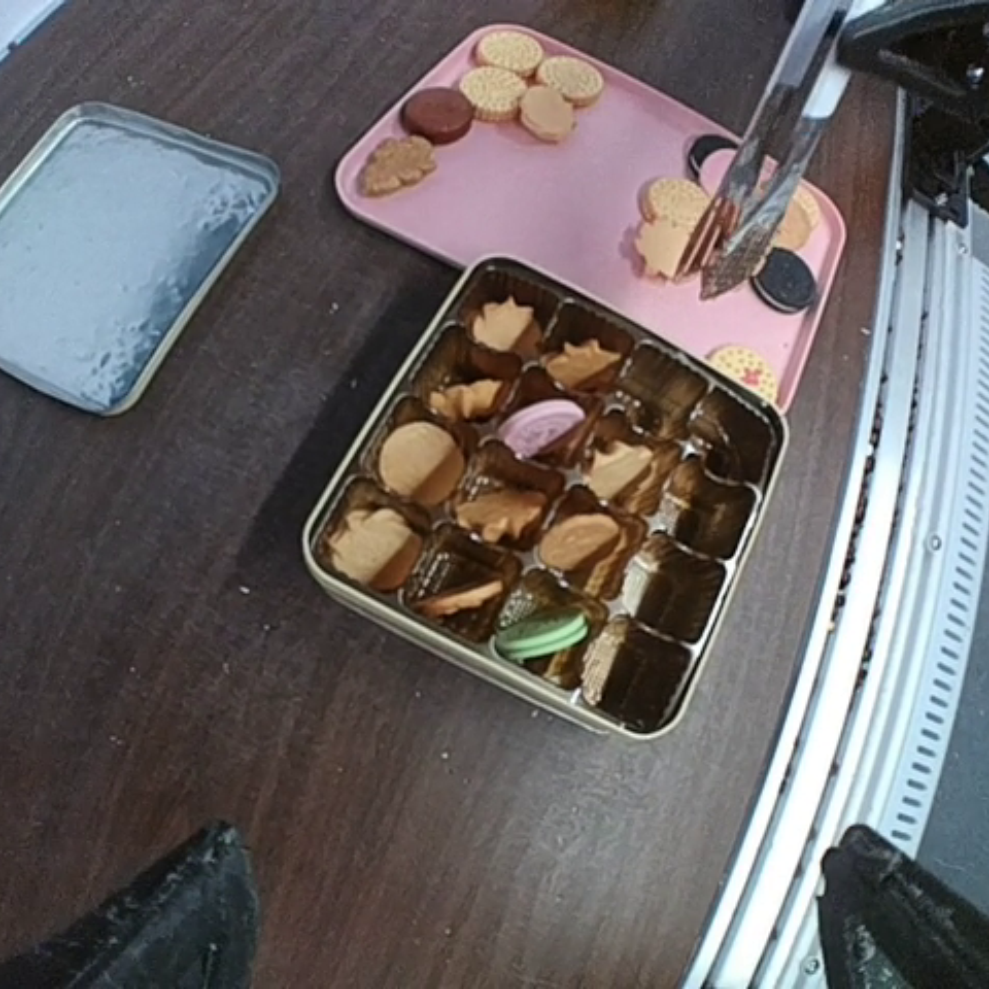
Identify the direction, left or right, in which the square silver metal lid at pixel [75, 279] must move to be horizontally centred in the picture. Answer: Right
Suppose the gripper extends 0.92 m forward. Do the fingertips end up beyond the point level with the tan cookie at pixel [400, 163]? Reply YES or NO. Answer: YES
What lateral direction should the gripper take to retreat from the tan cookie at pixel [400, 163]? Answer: Right
